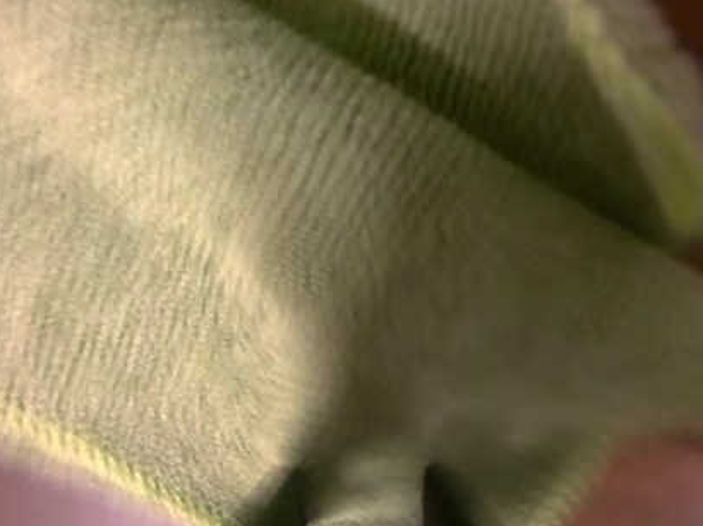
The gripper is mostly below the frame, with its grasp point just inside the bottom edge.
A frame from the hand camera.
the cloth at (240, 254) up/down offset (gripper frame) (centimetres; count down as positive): -3.9
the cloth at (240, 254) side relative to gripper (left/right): left
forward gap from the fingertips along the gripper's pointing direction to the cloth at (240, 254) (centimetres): 1.8
